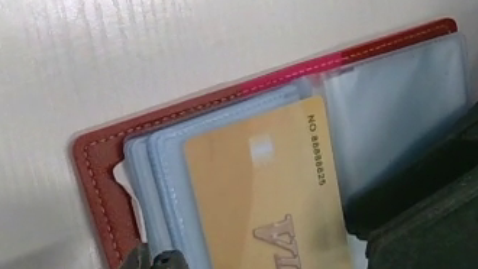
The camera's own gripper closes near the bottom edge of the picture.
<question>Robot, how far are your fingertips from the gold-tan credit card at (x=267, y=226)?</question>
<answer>0.050 m in a straight line.</answer>
